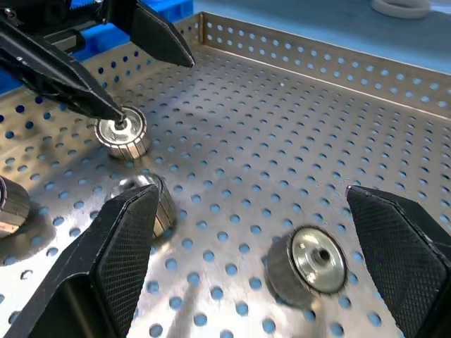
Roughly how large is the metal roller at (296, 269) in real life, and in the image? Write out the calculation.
Real size ≈ 3.9 cm
Endpoints: (271, 282), (340, 249)
Apparent size = √((340 − 271)² + (282 − 249)²) = 76 px
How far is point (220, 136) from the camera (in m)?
0.235
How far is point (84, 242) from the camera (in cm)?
6.4
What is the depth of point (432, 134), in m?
0.247
